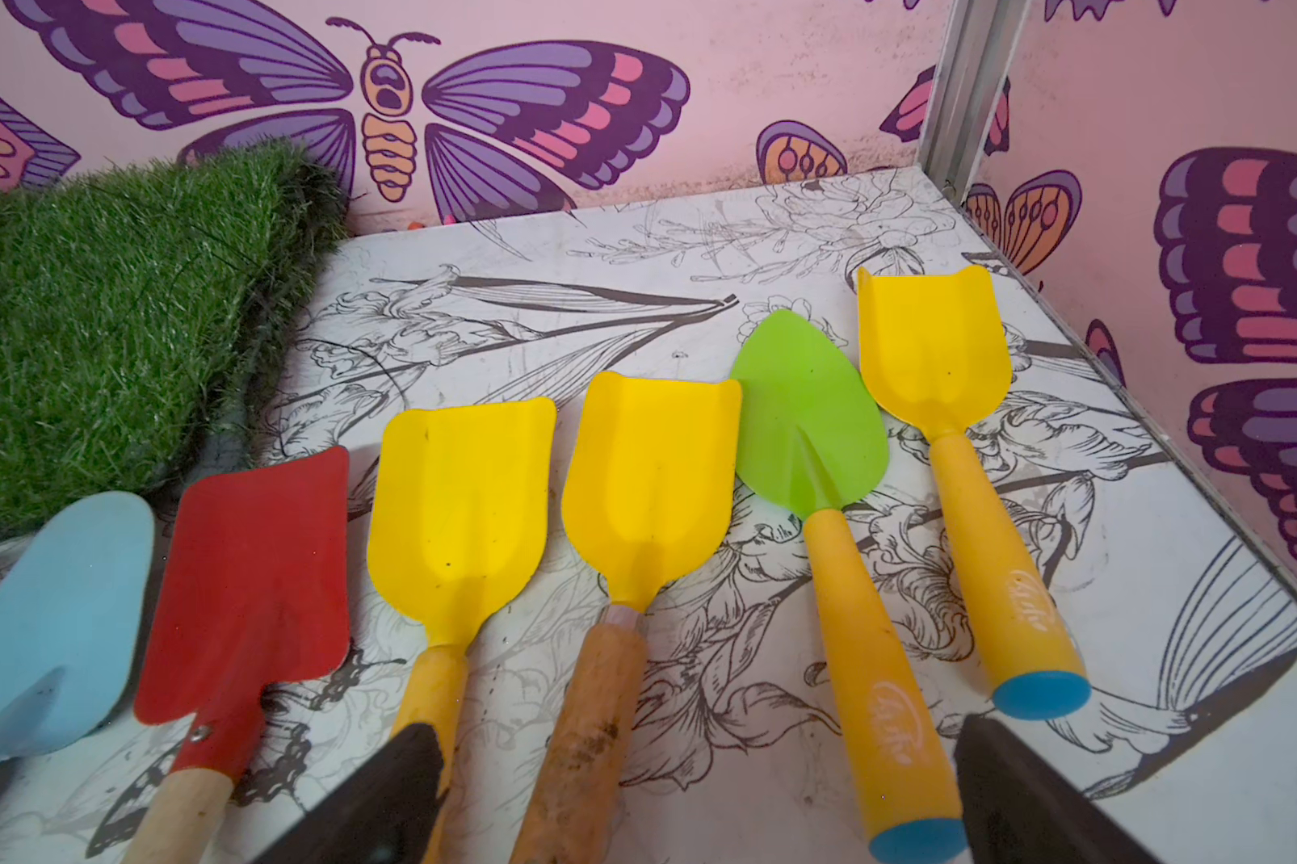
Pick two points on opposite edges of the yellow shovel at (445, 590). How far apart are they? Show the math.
Real size ~ 5.2 cm
Edges: (373, 581), (511, 600)
Apparent size = sqrt((511 - 373)**2 + (600 - 581)**2) = 139 px
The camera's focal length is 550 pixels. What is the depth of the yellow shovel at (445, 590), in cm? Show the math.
Distance = focal length * real size / apparent size = 550 * 5.2 / 139 = 20.6 cm
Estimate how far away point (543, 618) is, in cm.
20.1
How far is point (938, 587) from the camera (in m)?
0.203
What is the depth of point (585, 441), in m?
0.230
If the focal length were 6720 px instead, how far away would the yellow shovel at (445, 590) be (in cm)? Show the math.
Distance = focal length * real size / apparent size = 6720 * 5.2 / 139 = 251.4 cm
